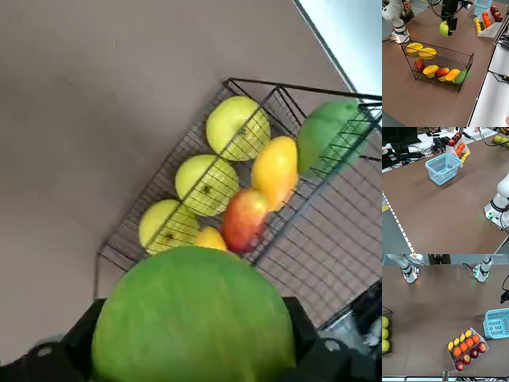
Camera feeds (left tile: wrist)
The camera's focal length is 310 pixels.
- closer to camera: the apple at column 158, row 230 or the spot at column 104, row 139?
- The apple at column 158, row 230 is closer to the camera.
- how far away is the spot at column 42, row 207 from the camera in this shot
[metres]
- It's 0.613 metres away.
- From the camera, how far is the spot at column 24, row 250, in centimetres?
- The camera is 62.9 centimetres from the spot at column 24, row 250.
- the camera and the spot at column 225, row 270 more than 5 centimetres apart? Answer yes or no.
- yes
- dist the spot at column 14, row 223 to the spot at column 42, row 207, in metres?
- Around 0.063 metres.
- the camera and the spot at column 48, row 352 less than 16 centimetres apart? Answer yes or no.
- yes
